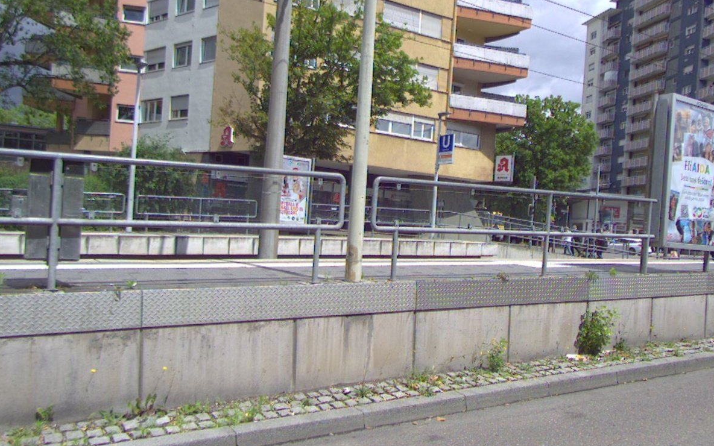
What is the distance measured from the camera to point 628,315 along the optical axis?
7103mm

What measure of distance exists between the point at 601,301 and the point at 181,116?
2838 cm

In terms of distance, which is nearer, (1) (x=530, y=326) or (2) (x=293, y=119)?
(1) (x=530, y=326)

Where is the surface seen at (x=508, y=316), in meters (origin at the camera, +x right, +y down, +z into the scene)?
(1.53, 0.91, 6.04)

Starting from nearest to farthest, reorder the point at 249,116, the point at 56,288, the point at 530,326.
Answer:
the point at 56,288 → the point at 530,326 → the point at 249,116

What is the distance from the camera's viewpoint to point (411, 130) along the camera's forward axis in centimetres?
3323

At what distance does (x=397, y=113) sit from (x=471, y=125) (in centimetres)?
516

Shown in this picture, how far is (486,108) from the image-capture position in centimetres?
3424

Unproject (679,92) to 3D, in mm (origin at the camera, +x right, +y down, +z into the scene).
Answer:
(4052, -1582, 7555)

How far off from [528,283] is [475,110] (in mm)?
29101

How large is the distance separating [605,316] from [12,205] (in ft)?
19.5

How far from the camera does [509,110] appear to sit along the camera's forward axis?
113 feet

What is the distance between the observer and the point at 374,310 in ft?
17.0

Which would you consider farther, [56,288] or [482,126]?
[482,126]

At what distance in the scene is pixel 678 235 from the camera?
771 centimetres

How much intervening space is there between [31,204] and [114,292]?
773 millimetres

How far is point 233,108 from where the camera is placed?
29119 mm

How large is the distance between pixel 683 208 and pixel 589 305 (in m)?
2.27

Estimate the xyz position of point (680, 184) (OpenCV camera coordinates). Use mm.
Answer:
(4128, -469, 7650)

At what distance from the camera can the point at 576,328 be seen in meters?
6.59

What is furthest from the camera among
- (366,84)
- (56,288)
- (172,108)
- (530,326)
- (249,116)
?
(172,108)

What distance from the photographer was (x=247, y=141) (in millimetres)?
28385

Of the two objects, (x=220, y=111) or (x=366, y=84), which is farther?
(x=220, y=111)
